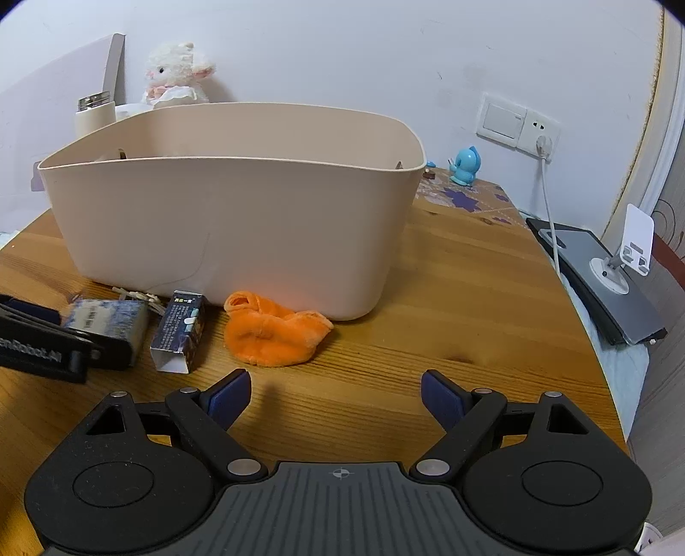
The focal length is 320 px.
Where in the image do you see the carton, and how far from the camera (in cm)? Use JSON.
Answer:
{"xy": [179, 332], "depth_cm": 17.5}

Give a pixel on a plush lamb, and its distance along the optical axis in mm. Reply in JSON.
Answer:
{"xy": [177, 75], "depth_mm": 402}

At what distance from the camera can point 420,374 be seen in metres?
0.204

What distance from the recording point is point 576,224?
1.884 feet

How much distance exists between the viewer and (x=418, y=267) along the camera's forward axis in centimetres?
29.4

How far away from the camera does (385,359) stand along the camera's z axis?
210 mm

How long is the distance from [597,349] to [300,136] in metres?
0.501

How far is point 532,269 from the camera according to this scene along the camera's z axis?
328 millimetres

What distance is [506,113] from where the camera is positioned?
46.3 cm

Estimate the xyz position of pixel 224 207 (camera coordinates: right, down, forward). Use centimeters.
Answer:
(-6.1, -4.8, 15.3)

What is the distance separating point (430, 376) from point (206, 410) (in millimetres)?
87

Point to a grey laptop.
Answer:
(626,311)

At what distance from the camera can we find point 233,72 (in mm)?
482

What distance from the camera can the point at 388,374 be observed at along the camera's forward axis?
202mm

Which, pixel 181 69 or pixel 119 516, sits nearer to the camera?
pixel 119 516

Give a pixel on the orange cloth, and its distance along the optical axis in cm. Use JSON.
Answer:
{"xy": [274, 332], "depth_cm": 18.3}

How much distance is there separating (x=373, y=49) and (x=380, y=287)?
19.19 inches

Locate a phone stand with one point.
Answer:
(624, 257)

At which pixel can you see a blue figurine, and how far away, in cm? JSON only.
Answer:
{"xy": [466, 164], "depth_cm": 47.6}

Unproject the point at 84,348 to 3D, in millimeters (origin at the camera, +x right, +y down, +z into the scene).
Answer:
(-129, 24, 120)

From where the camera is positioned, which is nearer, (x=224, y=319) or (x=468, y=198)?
(x=224, y=319)

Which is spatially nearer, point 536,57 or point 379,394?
point 379,394

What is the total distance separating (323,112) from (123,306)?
26.0 centimetres
